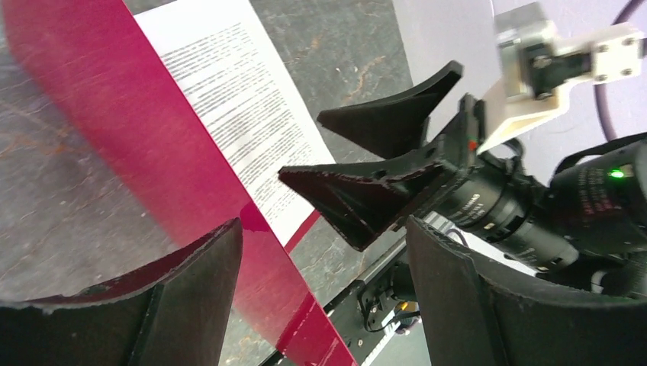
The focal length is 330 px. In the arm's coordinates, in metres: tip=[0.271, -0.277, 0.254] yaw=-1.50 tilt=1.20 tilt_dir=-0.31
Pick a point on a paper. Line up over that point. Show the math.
Paper: pixel (207, 36)
Spot straight below the gripper: (155, 232)
Gap right in the picture ~ 0.036 m
Gap up in the picture ~ 0.224 m
Picture right, in the arm's axes = (cos(yaw), sin(yaw)) = (cos(-1.50), sin(-1.50)) = (0.071, -0.997)
Picture up, in the arm's axes = (-sin(yaw), cos(yaw)) = (0.997, 0.071)
Move = gap right * picture right + gap up * picture up = 0.036 * (0.071, -0.997) + 0.224 * (0.997, 0.071) = (0.226, -0.020) m
New position = tip + move = (0.271, -0.277) + (0.226, -0.020) = (0.497, -0.297) m
Length of the move = sqrt(0.226**2 + (-0.020)**2) = 0.227 m
Lined up before moving (within 0.02 m)? 0.227 >= 0.02, so no
